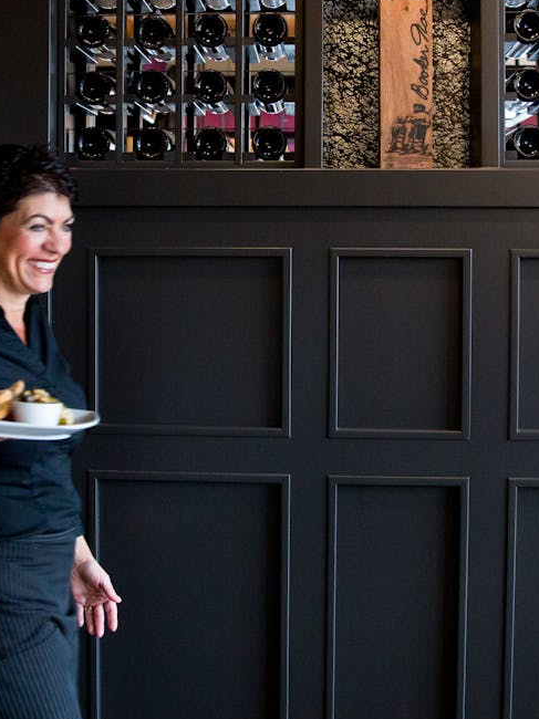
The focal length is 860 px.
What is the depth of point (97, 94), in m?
1.95
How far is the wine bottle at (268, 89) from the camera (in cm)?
192.0
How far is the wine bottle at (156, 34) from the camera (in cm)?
194.3
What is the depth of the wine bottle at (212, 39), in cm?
192.3
